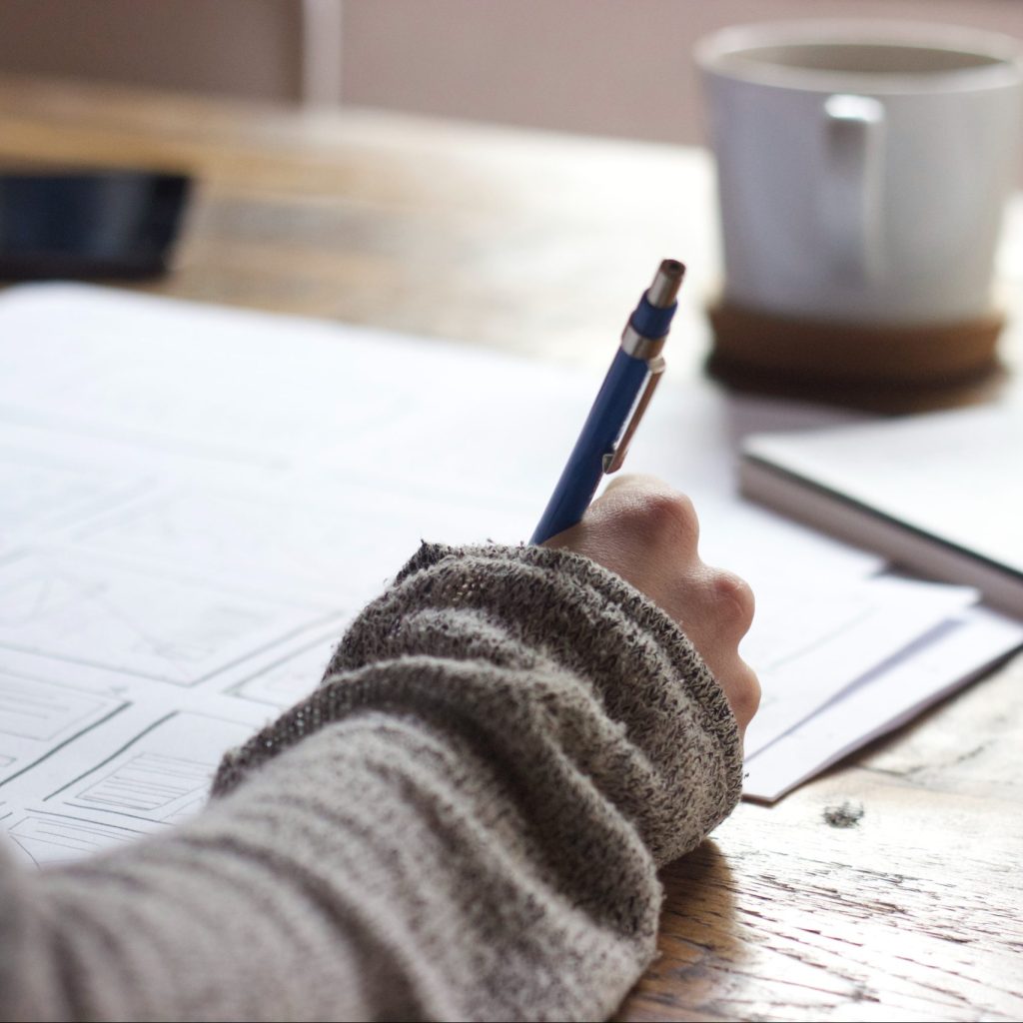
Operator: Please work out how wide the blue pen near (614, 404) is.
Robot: 1.2 centimetres
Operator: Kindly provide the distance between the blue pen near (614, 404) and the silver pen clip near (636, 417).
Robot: 0.8 centimetres
